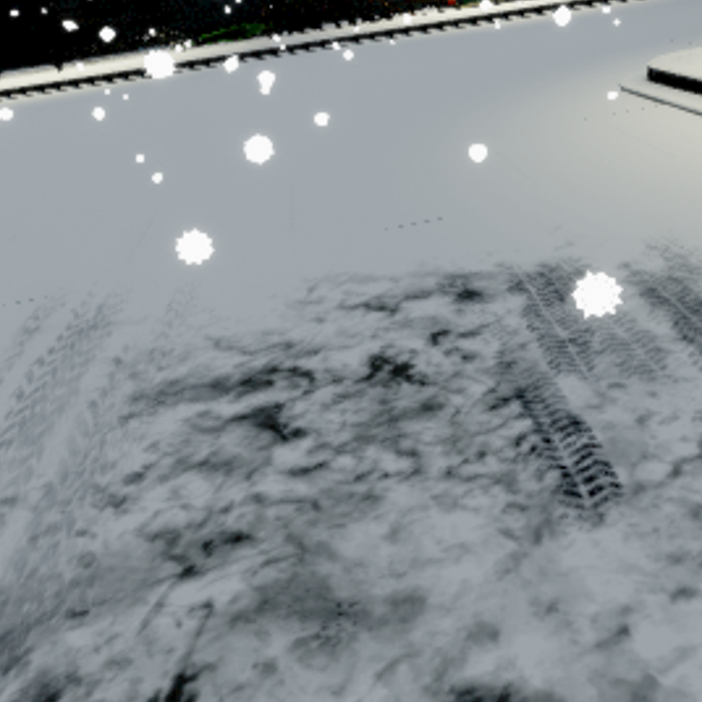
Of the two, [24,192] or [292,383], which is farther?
[24,192]

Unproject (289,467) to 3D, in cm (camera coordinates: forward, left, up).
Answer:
(394, 24, -50)

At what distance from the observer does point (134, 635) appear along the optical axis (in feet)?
10.4

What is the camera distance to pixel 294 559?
3.34m

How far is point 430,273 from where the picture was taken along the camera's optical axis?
5.83 meters

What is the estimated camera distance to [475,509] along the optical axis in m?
3.34

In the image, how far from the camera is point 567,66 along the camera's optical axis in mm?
13958

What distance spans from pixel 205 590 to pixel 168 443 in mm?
1218

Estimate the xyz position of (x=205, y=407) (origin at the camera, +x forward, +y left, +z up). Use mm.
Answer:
(4684, 716, -269)

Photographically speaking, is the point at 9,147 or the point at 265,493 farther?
the point at 9,147

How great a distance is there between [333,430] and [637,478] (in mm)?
1506

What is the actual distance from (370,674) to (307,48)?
83.2 feet

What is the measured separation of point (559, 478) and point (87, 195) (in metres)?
8.59

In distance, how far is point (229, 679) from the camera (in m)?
2.89

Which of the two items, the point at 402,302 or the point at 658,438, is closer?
the point at 658,438

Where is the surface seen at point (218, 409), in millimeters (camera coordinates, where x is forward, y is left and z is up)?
(4639, 644, -282)

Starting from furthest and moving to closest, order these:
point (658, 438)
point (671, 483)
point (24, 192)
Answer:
point (24, 192) > point (658, 438) > point (671, 483)

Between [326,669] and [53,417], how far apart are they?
2.71 metres

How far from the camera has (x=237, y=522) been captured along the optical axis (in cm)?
365

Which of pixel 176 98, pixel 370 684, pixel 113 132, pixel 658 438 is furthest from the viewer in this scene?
pixel 176 98

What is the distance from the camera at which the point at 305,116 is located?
1361 centimetres

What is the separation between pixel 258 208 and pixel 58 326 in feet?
8.86

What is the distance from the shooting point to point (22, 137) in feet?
55.7
